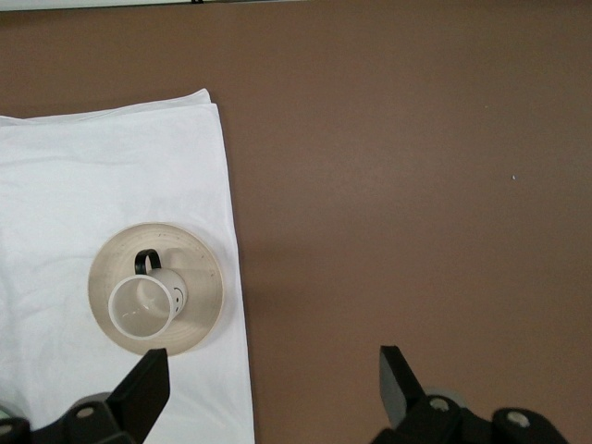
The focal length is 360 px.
Prompt: Work out how far the spot at pixel (491, 215) is from the camera's viewpoint. [inches] Round it.
Response: 24 inches

Prompt: Tell me the distance from the viewpoint to the spot at pixel (313, 63). [inches] Round it.
Response: 23 inches

Prompt: between the spot at pixel (486, 162) and the spot at pixel (416, 427) which is further from camera
Response: the spot at pixel (486, 162)

